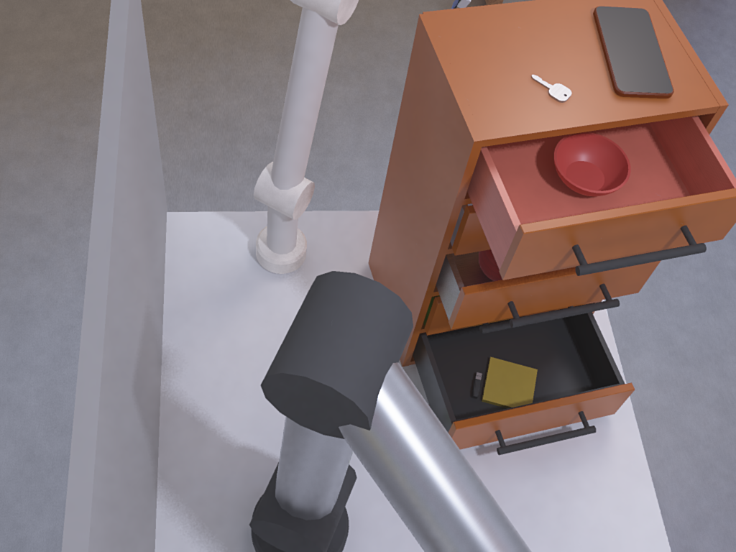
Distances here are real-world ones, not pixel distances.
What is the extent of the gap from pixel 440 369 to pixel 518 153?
1.409 feet

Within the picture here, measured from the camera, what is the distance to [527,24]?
3.499 feet

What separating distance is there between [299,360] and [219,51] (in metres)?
2.10

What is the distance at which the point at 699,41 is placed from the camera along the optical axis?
115.33 inches

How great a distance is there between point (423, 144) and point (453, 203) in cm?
10.8

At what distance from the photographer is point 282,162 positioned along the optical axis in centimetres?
128.7

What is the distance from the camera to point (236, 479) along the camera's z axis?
128.0 cm

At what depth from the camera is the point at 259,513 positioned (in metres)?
1.10

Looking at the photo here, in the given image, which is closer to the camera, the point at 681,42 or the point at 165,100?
the point at 681,42

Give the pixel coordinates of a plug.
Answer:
(476, 386)

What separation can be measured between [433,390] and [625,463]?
31.8cm

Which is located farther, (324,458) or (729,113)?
(729,113)

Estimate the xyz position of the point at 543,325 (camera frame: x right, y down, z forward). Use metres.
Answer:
(0.286, 0.080, 1.460)

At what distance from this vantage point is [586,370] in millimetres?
1424

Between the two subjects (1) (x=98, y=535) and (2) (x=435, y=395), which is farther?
(2) (x=435, y=395)

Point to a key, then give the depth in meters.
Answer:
(555,90), 1.008 meters

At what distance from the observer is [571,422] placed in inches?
53.70

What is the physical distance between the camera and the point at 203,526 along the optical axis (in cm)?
123.9

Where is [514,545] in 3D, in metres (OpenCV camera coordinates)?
(0.129, 0.236, 0.782)
